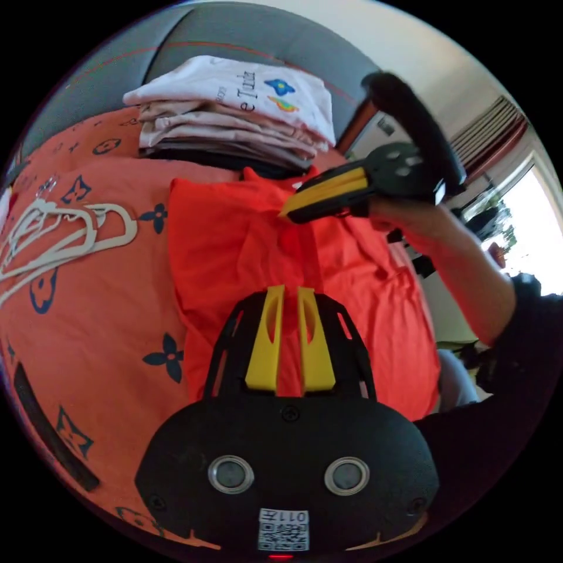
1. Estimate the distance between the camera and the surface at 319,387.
Around 2.4 inches.
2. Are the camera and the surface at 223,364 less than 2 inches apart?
Nope.
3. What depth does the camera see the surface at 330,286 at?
Around 8.7 inches.
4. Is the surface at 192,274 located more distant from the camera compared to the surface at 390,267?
Nope.
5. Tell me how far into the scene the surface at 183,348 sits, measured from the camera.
Around 5.1 inches.
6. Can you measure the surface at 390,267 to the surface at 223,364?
Around 16.3 inches.
